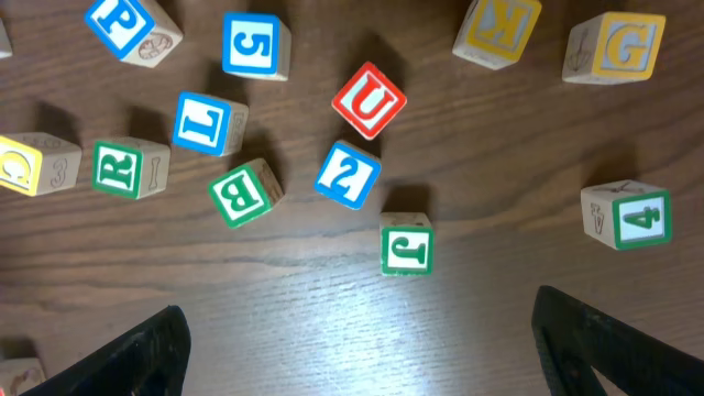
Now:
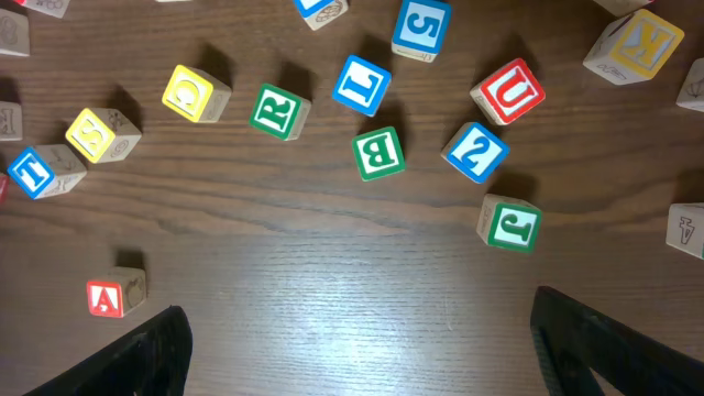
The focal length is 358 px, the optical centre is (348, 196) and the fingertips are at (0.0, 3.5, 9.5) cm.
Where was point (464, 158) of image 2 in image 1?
[334, 185]
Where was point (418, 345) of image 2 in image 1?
[350, 384]
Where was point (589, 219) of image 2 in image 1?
[498, 220]
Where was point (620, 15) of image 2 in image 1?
out of view
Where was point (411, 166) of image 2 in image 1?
[292, 198]
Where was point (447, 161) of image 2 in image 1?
[316, 190]
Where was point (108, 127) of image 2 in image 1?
out of view
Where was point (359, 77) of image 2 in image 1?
[197, 115]
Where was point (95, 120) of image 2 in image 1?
out of view
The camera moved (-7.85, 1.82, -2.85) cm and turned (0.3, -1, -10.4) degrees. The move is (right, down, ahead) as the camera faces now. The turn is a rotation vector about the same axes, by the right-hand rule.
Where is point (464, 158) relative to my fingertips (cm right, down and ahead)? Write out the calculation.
Match in image 1: (334, 185)
Lens distortion: small
With the camera's turn undone = (334, 185) rotated by (-0.3, 1, 10.4) degrees = (342, 185)
Parallax in x = 342 - 464 = -122 px
Pixels from centre = 342 - 348 = -6 px
Depth = (focal length * move right - pixels from centre * move ahead) / parallax = (358 * (-7.85) - (-6) * (-2.85)) / (-122) = (-2810.3 - 17.1) / (-122) = -2827.4 / (-122) = 23.2 cm
Right of the camera = (x - centre x) * depth / focal length = (464 - 348) * 23.2 / 358 = 7.5 cm
Down from the camera = (y - centre y) * depth / focal length = (158 - 196) * 23.2 / 358 = -2.5 cm
From the fingertips = (right, down, depth) - fingertips = (7.5, -2.5, 23.2) - (0.0, 3.5, 9.5) = (7.5, -6.0, 13.7) cm
Between the fingers? no
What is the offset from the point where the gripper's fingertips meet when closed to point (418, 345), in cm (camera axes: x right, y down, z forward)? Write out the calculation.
Match in image 1: (350, 384)
Lens distortion: small
With the camera's turn undone = (350, 384) rotated by (-0.3, 1, 10.4) degrees = (322, 384)
Parallax in x = 322 - 418 = -96 px
Pixels from centre = 322 - 348 = -26 px
Depth = (focal length * move right - pixels from centre * move ahead) / parallax = (358 * (-7.85) - (-26) * (-2.85)) / (-96) = (-2810.3 - 74.1) / (-96) = -2884.4 / (-96) = 30.0 cm
Right of the camera = (x - centre x) * depth / focal length = (418 - 348) * 30.0 / 358 = 5.9 cm
Down from the camera = (y - centre y) * depth / focal length = (345 - 196) * 30.0 / 358 = 12.5 cm
From the fingertips = (right, down, depth) - fingertips = (5.9, 12.5, 30.0) - (0.0, 3.5, 9.5) = (5.9, 9.0, 20.5) cm
Between the fingers? no
